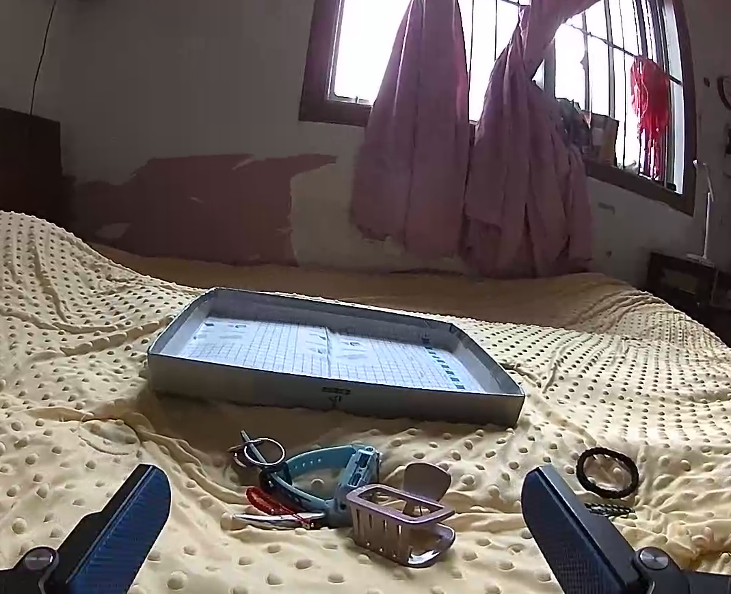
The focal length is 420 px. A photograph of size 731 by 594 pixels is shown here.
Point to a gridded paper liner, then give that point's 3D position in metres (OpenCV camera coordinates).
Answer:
(332, 351), at (-0.039, 0.064, 0.494)

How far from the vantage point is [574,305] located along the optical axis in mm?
1156

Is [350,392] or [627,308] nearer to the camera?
[350,392]

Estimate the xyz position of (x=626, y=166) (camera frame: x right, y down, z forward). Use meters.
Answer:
(1.115, -0.594, 1.499)

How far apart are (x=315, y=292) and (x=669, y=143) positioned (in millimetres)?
1792

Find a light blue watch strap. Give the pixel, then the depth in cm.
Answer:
(325, 475), 28.3 cm

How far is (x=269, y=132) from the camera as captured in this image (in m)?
1.29

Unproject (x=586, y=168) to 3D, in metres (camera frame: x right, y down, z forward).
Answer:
(0.863, -0.527, 1.443)

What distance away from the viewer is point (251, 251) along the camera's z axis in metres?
1.36

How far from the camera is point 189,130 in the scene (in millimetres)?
1246

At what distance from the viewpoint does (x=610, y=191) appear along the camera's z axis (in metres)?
1.47

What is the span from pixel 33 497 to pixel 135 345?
0.27 m

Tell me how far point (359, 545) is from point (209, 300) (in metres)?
0.41

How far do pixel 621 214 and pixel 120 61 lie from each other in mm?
1984

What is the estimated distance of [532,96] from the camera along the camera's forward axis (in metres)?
1.33

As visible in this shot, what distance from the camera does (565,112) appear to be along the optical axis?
1.43m

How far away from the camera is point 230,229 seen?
1.34 metres

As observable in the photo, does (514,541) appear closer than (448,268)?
Yes

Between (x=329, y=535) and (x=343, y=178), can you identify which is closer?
(x=329, y=535)
